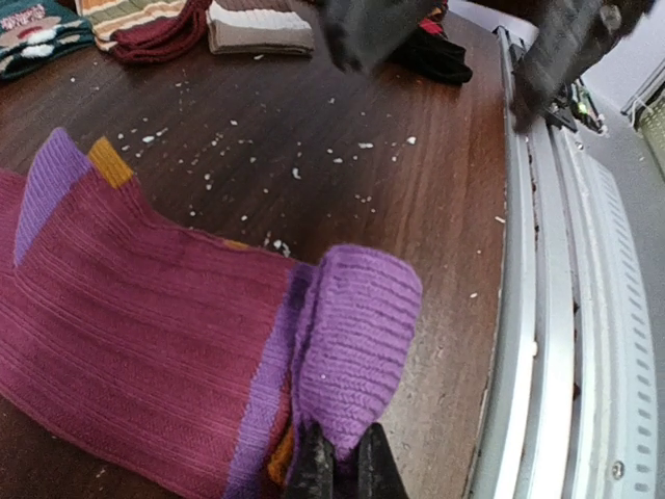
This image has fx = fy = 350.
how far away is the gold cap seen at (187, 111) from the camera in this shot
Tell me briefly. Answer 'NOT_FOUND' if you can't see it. NOT_FOUND
Tell me how far into the scene the spot at (218, 413) sits, measured from the camera. Answer in a sentence. Measured from the camera, the spot at (218, 413) is 8.5 centimeters away.
Give the pixel coordinates of a metal rail. Answer 'NOT_FOUND' if you can't see it. (551, 312)
